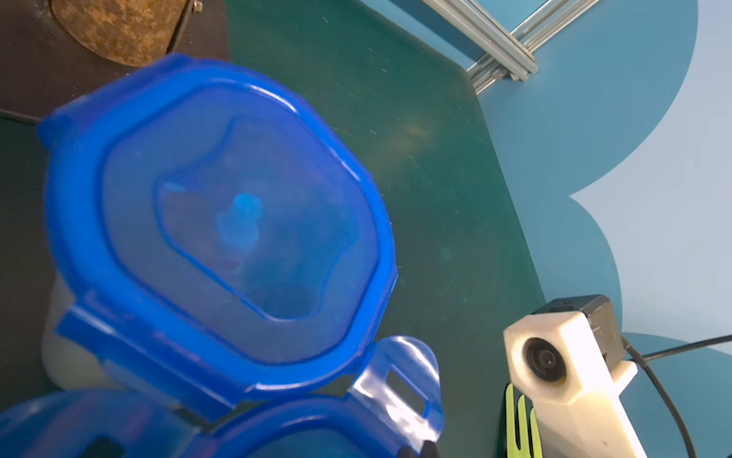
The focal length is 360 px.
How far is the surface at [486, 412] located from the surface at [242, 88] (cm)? 32.6 centimeters
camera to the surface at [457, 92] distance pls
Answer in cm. 49.4 centimeters
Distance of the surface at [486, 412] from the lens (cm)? 32.1 centimeters
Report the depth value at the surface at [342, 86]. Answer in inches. 13.4 inches
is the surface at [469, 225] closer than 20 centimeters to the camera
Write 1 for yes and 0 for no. 0
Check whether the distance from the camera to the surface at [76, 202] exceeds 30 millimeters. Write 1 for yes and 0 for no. 1
